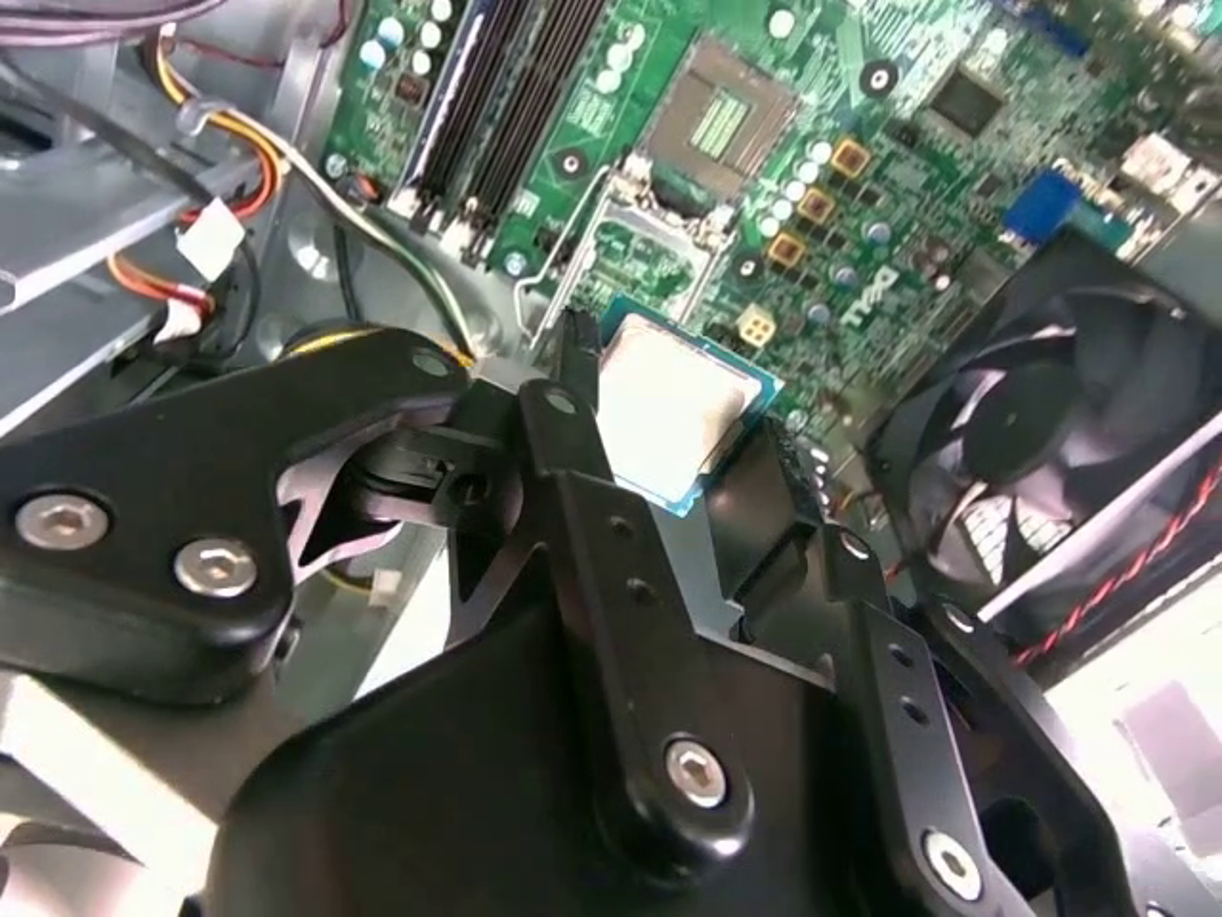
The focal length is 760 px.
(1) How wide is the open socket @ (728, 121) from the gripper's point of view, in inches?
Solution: 1.5in.
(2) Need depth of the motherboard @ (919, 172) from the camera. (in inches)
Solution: 10.3in.
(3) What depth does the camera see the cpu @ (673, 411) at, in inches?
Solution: 6.0in.
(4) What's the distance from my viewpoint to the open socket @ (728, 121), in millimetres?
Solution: 254mm.
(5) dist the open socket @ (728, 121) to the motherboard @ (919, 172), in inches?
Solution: 2.8in.
